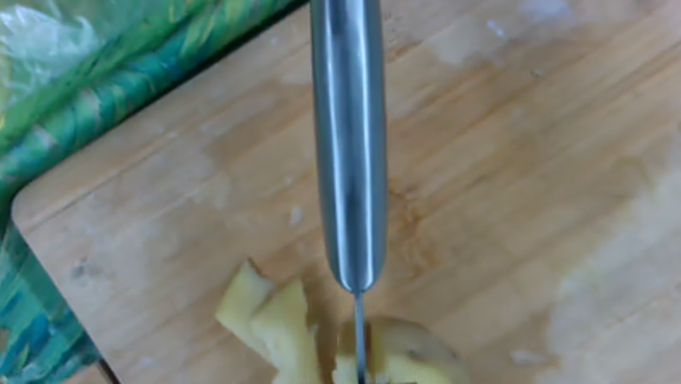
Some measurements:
The estimated depth of the spot at pixel (426, 208) from the camera is 12 inches.
Measured from the camera, the spot at pixel (604, 183) is 12 inches away.
From the lens, the spot at pixel (447, 371) is about 11 inches away.
The distance of the spot at pixel (604, 183) from the spot at pixel (264, 16) is about 6 inches.
The distance from the spot at pixel (426, 208) to the spot at pixel (532, 132) is 2 inches.
The camera is separated from the spot at pixel (511, 166) by 12 inches.
The photo places the spot at pixel (264, 16) at a depth of 11 inches.
